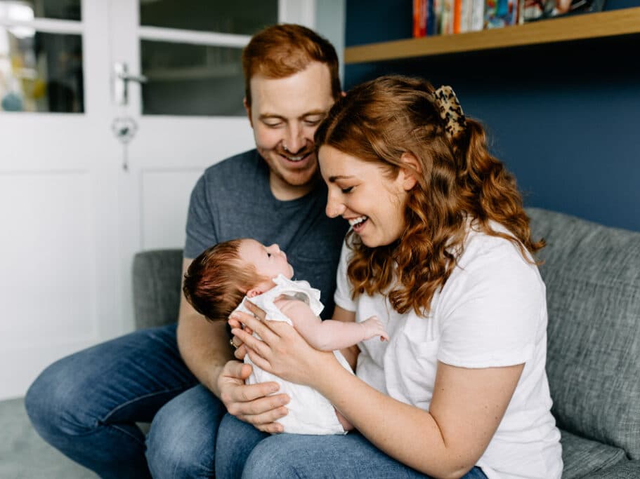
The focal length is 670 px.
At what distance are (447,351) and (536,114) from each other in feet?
4.12

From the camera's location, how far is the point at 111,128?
111 inches

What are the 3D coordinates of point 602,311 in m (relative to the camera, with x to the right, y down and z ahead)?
(0.62, 0.16, 1.47)

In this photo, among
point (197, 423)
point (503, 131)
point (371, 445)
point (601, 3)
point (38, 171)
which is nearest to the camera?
point (371, 445)

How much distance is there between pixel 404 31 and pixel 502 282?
1.82 metres

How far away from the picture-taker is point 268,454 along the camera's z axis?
1.18 metres

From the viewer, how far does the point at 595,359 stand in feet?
4.77

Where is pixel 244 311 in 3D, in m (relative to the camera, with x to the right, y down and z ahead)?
(-0.15, 0.14, 1.35)

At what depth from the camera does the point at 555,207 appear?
6.89 feet

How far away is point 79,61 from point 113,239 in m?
0.75

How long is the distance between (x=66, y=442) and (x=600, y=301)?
1.32 meters

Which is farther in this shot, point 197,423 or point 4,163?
point 4,163

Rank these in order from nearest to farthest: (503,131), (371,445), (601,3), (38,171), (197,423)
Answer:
(371,445)
(197,423)
(601,3)
(503,131)
(38,171)

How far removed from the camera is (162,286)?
2127 millimetres

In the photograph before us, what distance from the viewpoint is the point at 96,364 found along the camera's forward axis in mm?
1737

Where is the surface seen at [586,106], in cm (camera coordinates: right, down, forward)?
(78, -39, 197)

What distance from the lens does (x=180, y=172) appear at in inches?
117

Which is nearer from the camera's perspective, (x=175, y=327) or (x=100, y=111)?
(x=175, y=327)

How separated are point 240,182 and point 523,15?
3.18 feet

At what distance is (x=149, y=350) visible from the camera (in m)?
1.80

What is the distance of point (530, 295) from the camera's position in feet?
3.81

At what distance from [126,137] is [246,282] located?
1.70 m

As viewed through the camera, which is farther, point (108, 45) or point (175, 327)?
point (108, 45)
